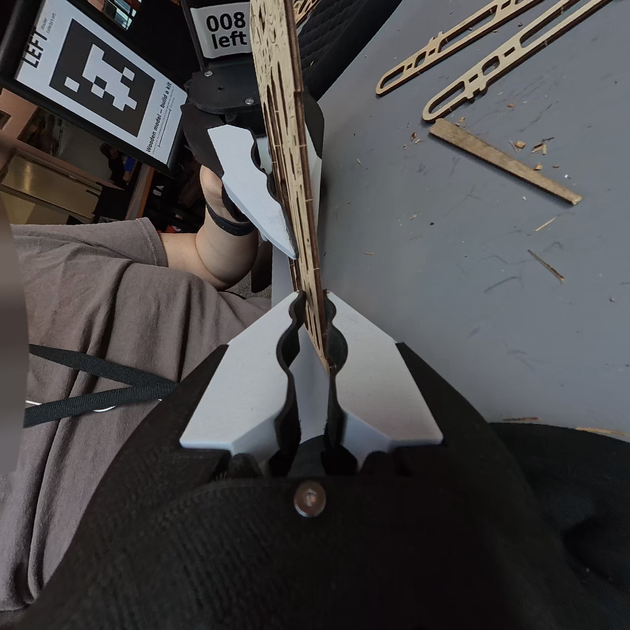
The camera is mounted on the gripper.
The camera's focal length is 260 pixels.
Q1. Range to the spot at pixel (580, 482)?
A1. I'd say 7.1 centimetres.

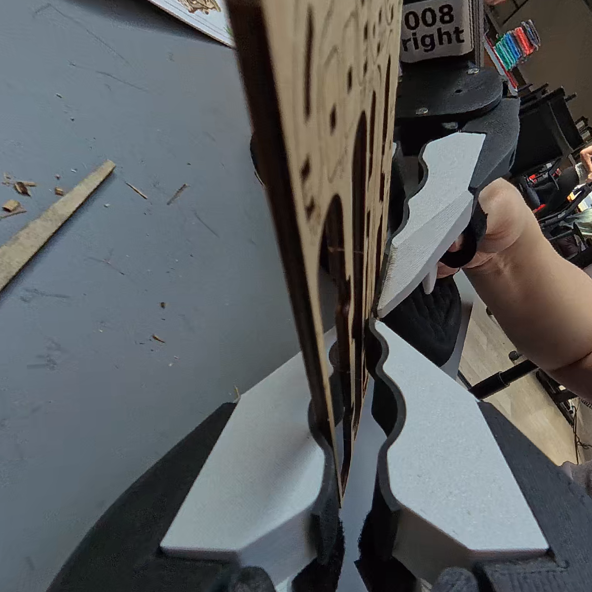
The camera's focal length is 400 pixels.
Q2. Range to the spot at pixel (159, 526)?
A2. I'd say 6.7 centimetres.

